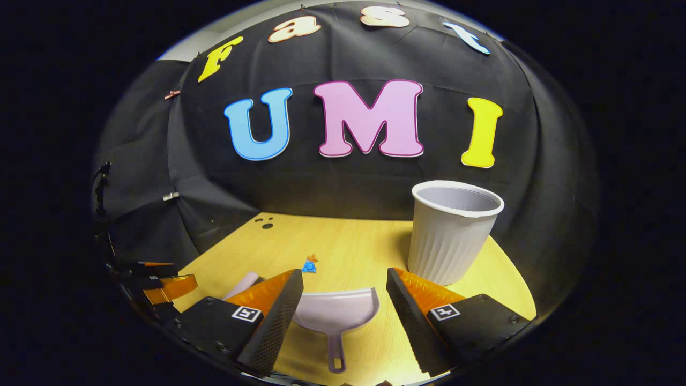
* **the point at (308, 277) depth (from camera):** 16.5 in.
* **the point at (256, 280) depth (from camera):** 14.4 in.
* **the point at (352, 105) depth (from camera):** 21.0 in.
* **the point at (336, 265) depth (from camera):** 18.6 in.
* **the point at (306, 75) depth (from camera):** 19.7 in.
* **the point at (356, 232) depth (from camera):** 25.4 in.
